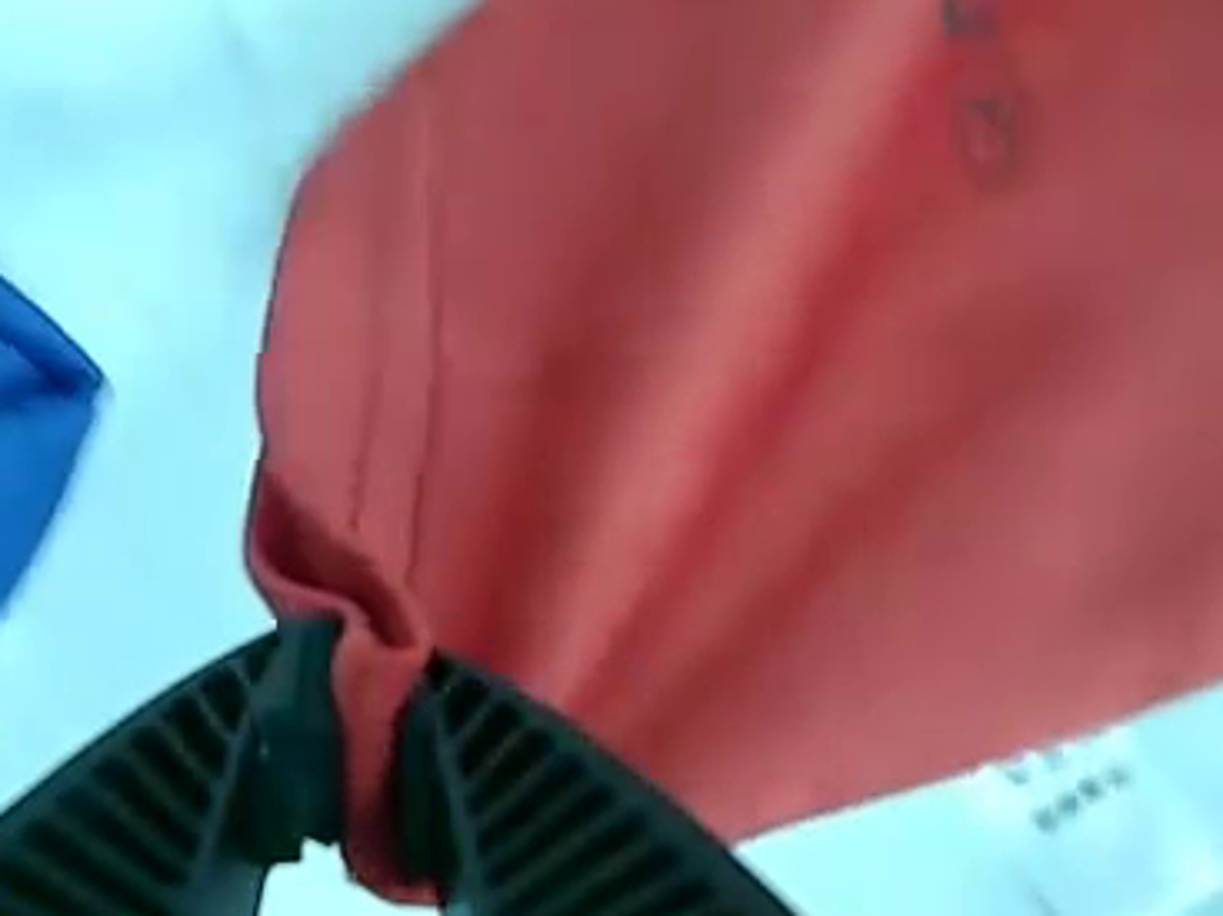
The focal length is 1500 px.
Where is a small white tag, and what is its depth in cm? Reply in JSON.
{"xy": [1121, 857], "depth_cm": 24.8}
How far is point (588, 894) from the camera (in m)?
0.098
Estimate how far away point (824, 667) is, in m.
0.199
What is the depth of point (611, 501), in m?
0.190
